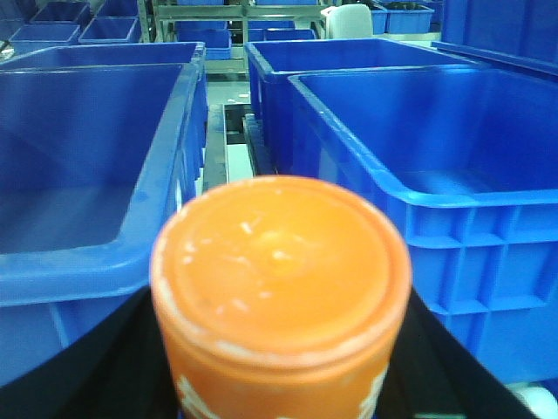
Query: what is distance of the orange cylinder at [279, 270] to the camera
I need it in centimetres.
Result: 7.9cm
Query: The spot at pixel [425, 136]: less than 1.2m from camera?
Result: Yep
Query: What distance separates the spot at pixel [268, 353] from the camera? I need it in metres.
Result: 0.069m
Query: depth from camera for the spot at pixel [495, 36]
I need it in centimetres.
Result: 72.4cm
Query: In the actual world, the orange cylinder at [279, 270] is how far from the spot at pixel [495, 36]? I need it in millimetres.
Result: 793mm
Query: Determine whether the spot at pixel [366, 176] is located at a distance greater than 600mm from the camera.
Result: Nope
